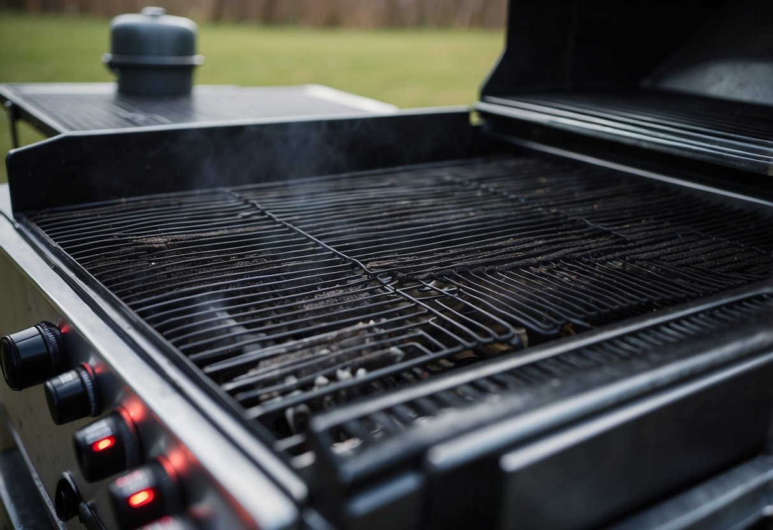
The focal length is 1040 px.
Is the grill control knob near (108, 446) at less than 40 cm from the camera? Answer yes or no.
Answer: No.
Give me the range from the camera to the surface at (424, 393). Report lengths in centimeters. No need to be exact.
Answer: 70 cm.
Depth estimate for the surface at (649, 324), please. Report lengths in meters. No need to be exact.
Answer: 0.77 m.
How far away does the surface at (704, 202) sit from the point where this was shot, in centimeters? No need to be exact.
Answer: 105 cm.
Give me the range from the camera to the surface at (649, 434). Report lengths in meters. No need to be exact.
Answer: 0.71 m.
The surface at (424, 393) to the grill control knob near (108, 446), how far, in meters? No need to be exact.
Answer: 0.22 m.
